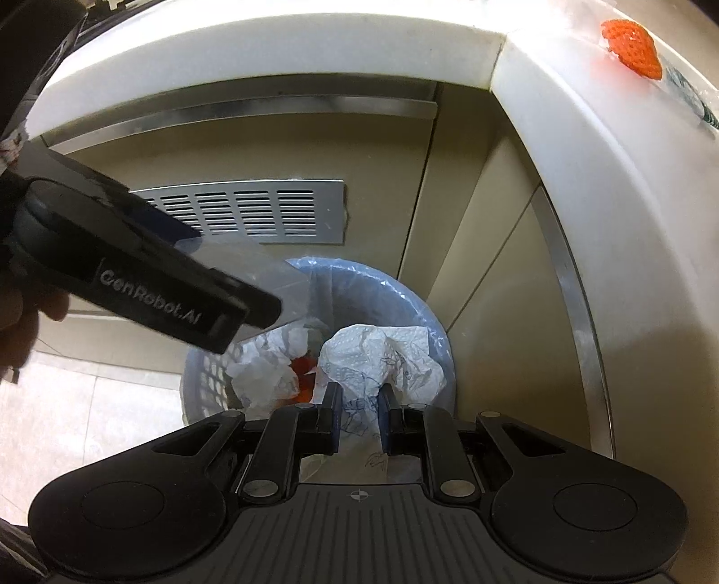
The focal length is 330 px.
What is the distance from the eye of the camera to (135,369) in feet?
2.986

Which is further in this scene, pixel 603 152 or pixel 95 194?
pixel 95 194

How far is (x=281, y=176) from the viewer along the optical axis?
0.243m

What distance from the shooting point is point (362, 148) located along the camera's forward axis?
219mm

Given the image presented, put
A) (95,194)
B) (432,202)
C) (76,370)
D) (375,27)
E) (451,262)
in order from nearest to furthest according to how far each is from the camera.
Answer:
(95,194)
(375,27)
(432,202)
(451,262)
(76,370)

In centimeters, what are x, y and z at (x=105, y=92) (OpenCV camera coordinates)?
(-15.5, -13.6, 13.2)

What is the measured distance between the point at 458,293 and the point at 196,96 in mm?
256

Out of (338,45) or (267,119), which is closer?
(338,45)

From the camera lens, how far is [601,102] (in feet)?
0.229

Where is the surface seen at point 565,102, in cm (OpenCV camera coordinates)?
(7.3, -7.3, 8.4)

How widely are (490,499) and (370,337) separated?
101 mm

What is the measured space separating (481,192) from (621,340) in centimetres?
19.1

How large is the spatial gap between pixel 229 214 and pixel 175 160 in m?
0.072

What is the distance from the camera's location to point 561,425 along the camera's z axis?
118 millimetres

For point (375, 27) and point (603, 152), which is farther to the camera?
point (375, 27)

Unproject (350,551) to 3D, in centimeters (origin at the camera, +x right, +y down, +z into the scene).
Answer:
(-0.1, 3.6, 4.2)

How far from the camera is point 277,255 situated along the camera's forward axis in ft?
1.083

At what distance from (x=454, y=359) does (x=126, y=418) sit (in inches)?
40.41

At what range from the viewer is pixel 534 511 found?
0.151 feet

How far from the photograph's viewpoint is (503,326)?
19.3 centimetres

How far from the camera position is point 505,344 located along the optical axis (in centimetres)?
18.6

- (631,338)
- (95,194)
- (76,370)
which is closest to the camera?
(631,338)

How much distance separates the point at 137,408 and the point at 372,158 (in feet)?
3.371
